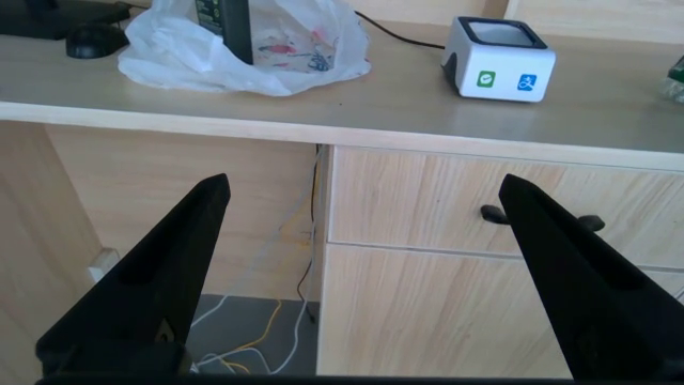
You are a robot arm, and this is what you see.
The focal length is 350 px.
distance from camera to point (593, 188) in metres?
Answer:
0.359
For this image, determine the depth of point (294, 79). [metres]
Answer:
0.320
I'm trying to figure out if point (67, 19) or point (159, 205) is closer to the camera. Which?
Answer:
point (67, 19)
Is point (51, 219) nearer the camera than point (281, 306) is?
Answer:
Yes
Say the depth of point (233, 224). [metres]
Answer:
1.014
